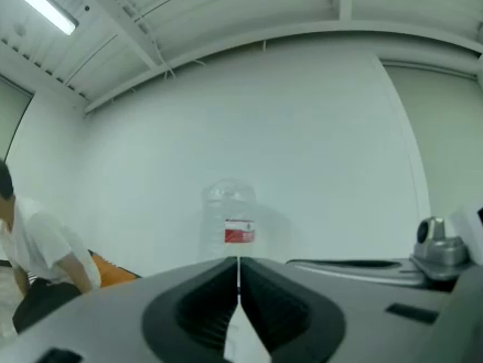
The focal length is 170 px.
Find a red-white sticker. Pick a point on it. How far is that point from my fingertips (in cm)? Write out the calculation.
Where the fingertips would meet: at (253, 251), depth ≈ 11.0 cm
Red-white sticker: at (237, 230), depth ≈ 70.3 cm
Forward = object depth − fingertip depth = 70.3 − 11.0 = 59.3 cm
Right of the fingertips ≈ -2.7 cm
Down from the fingertips ≈ 18.4 cm
Distance = √(forward² + right² + down²) = √(59.3² + (-2.7)² + 18.4²) = 62.1 cm
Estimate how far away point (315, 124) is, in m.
1.028
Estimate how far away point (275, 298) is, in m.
0.070
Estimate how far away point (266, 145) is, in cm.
109.1
